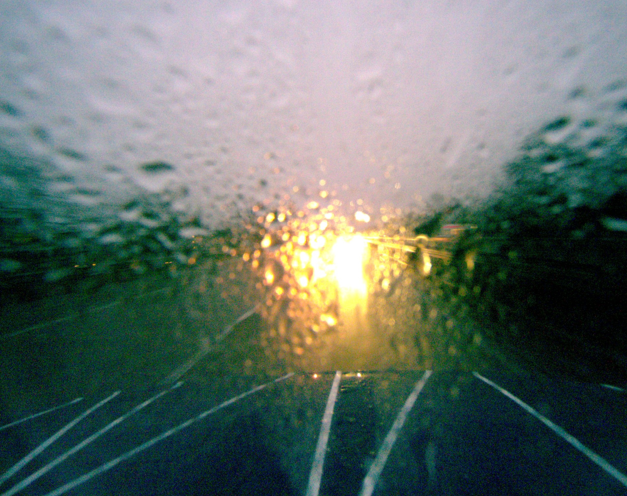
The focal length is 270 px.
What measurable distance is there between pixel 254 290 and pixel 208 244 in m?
38.2

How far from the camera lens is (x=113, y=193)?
22523 millimetres

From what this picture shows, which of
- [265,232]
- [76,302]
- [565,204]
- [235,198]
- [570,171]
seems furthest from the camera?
[265,232]

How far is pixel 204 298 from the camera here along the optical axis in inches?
314

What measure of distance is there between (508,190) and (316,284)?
30395mm

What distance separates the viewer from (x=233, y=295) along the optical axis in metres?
8.26

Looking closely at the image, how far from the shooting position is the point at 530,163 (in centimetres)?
2360

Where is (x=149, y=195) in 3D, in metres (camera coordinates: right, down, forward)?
(-12.64, -4.14, 22.03)

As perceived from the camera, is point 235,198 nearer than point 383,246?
No

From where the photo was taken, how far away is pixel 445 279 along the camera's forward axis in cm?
838

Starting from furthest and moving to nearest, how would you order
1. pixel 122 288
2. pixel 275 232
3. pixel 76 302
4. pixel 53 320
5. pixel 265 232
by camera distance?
pixel 275 232 → pixel 265 232 → pixel 122 288 → pixel 76 302 → pixel 53 320

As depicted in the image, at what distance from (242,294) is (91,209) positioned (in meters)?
21.1

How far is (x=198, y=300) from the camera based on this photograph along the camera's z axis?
7817 mm

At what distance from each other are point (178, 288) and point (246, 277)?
2746mm

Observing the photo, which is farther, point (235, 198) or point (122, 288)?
point (235, 198)

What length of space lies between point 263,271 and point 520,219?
3114 cm

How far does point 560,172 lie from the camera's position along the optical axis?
2636 centimetres

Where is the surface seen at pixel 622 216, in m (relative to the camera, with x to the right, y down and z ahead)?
(24.54, -2.43, 18.52)

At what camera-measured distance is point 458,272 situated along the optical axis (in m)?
9.12

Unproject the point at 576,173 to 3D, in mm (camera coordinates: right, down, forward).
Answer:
(25954, -7269, 23332)

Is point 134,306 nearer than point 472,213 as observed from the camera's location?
Yes

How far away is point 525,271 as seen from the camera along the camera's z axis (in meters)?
5.06

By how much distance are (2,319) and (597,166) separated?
121 ft
